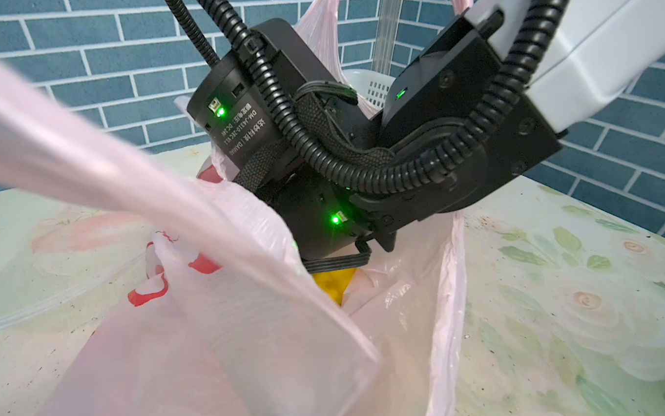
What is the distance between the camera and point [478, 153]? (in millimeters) Somewhere near 136mm.
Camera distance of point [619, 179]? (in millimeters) About 601mm from the camera.
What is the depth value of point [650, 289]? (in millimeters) 436mm, roughly.
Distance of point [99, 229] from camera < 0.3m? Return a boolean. False
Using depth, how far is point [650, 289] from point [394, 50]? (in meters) The distance is about 0.661m.
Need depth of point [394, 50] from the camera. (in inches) Its depth is about 34.1in.
